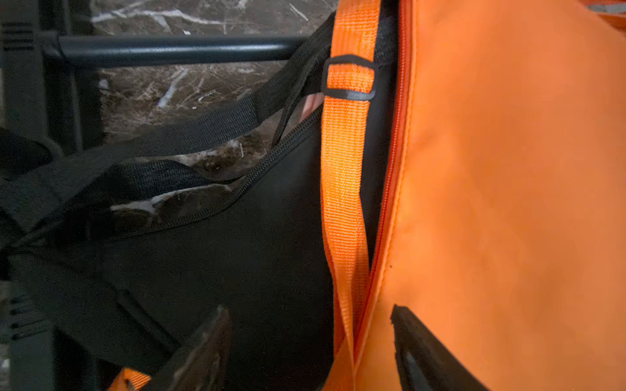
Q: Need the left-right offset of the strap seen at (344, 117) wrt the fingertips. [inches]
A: 0.8 inches to the right.
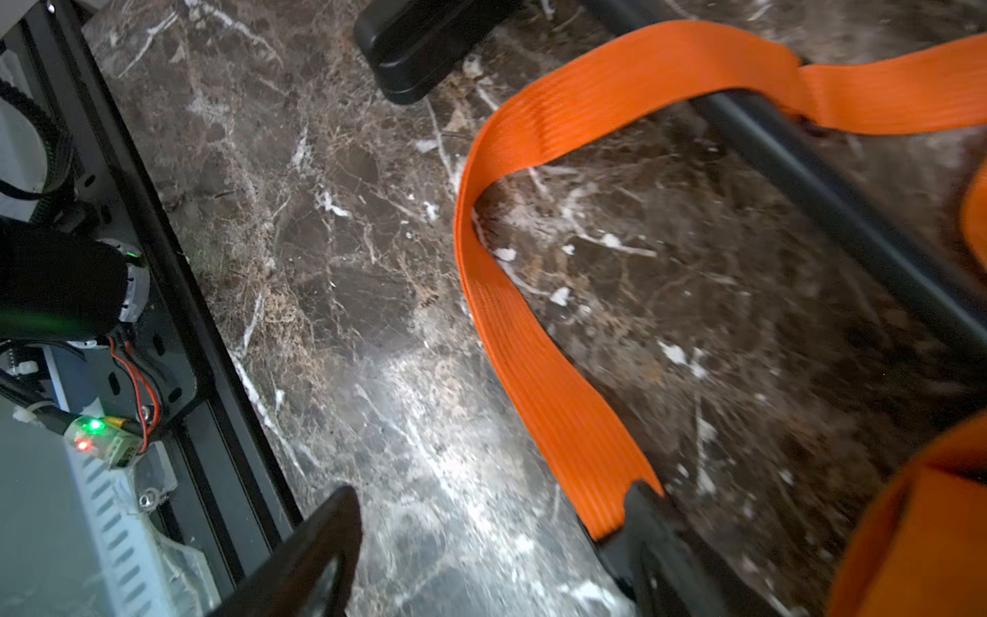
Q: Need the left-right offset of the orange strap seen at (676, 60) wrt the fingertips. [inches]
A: 3.3 inches to the right.
